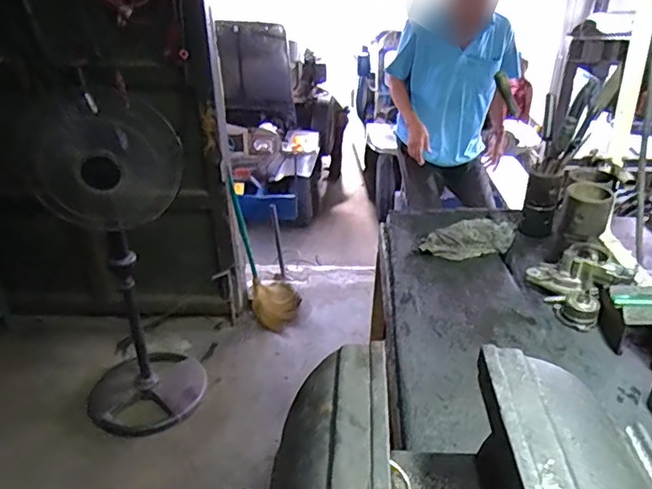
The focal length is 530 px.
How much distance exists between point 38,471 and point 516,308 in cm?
162.5

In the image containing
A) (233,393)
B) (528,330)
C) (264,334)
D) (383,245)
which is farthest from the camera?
(264,334)

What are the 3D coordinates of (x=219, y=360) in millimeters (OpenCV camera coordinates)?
(-439, 476, 2186)

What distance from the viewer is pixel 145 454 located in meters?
1.827

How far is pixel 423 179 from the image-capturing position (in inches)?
90.36

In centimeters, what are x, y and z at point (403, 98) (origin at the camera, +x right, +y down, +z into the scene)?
(30.9, -57.9, 209.4)

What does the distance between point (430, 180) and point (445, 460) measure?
5.934 feet

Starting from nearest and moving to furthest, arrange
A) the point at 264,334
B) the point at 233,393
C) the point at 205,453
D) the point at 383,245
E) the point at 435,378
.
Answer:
1. the point at 435,378
2. the point at 383,245
3. the point at 205,453
4. the point at 233,393
5. the point at 264,334

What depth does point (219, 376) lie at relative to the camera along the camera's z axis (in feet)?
6.926

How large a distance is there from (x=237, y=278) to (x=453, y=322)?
1.350 m

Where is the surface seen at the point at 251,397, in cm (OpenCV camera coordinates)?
(-28.8, 59.1, 205.0)

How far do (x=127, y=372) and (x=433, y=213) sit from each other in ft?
4.382

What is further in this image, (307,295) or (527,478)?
(307,295)

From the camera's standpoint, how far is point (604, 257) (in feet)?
3.551

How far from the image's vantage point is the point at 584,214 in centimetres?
104.1

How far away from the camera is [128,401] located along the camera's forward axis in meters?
1.933

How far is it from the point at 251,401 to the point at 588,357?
1.379 m

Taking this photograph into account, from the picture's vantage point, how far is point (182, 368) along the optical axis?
1.994m

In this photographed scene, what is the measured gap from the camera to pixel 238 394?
6.754 ft

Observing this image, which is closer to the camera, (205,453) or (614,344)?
(614,344)

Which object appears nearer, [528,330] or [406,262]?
[528,330]

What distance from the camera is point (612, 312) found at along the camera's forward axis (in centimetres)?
97.3

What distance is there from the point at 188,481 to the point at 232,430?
0.251m
